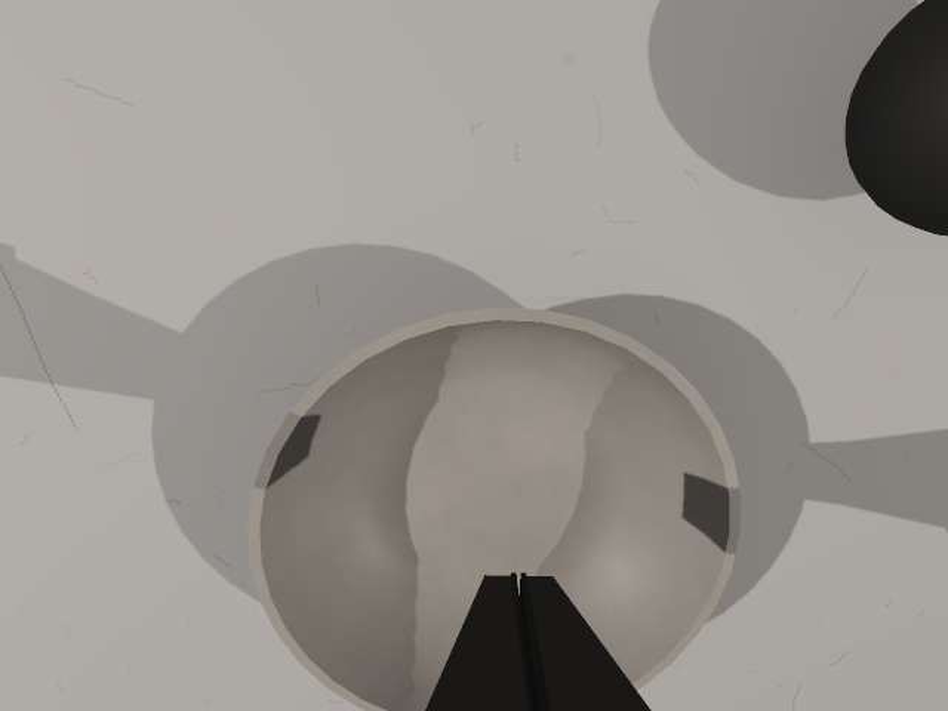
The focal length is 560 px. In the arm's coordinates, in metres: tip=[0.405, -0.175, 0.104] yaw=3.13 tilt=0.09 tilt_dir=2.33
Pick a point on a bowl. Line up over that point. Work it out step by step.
Bowl: at (489, 493)
Spot straight below the gripper: (487, 449)
Error right in the picture: about 0.001 m
Error up in the picture: about -0.016 m
Picture right, in the arm's axes = (cos(yaw), sin(yaw)) = (cos(3.13), sin(3.13)) = (-1.000, 0.012)
Picture up, in the arm's axes = (-sin(yaw), cos(yaw)) = (-0.012, -1.000)
Move = error right * picture right + error up * picture up = 0.001 * (-1.000, 0.012) + (-0.016) * (-0.012, -1.000) = (-0.001, 0.016) m
Target = tip + move = (0.405, -0.175) + (-0.001, 0.016) = (0.404, -0.159) m
Distance to move = sqrt((-0.001)^2 + 0.016^2) = 0.016 m
Lined up to begin with (within 0.02 m)? 0.016 < 0.02, so yes
